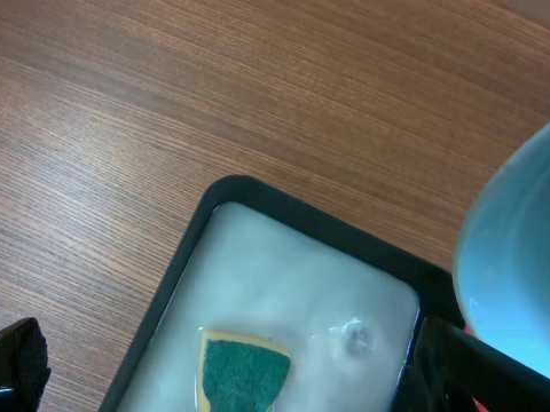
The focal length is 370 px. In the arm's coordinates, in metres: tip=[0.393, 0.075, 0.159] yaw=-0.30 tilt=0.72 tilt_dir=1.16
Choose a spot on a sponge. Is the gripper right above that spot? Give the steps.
Sponge: pixel (245, 361)
Where the gripper would land: (204, 318)
Offset right in the picture ≈ 0.025 m
Offset up in the picture ≈ -0.024 m
Picture right, in the arm's axes = (cos(yaw), sin(yaw)) = (cos(-0.30), sin(-0.30)) = (0.955, -0.296)
Picture up, in the arm's axes = (-sin(yaw), cos(yaw)) = (0.296, 0.955)
Move = offset right · picture right + offset up · picture up = 0.025 · (0.955, -0.296) + (-0.024) · (0.296, 0.955) = (0.017, -0.030) m
Target = tip + move = (0.393, 0.075) + (0.017, -0.030) = (0.410, 0.045) m
Length of the move = √(0.017² + (-0.030)²) = 0.034 m
Lined up (within 0.02 m)? 0.034 ≥ 0.02, so no
